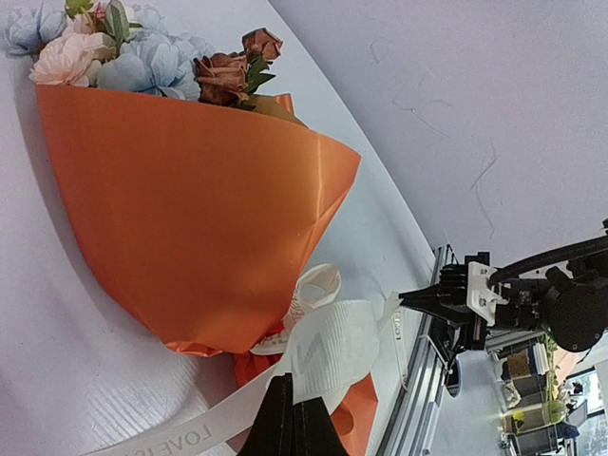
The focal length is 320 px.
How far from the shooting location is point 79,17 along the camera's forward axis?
7.17 inches

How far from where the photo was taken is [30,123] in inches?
6.91

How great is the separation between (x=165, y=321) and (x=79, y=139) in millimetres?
107

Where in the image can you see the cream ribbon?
(332, 347)

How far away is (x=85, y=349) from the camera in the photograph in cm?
15.7

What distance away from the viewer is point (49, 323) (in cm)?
14.7

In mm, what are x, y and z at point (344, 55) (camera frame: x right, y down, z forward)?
(105, -360, 632)

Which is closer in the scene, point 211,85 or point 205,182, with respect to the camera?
point 205,182

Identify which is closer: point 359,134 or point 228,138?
point 228,138

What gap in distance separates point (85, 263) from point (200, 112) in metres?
0.128

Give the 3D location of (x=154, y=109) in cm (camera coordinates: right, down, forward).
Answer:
(-6.6, -5.3, 13.6)

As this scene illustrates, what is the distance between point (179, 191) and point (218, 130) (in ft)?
0.108

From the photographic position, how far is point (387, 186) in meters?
0.616

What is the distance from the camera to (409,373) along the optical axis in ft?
1.322

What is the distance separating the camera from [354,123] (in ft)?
2.080

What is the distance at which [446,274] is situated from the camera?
0.241 meters

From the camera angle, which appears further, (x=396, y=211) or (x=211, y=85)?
(x=396, y=211)

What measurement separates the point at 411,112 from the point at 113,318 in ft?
2.088
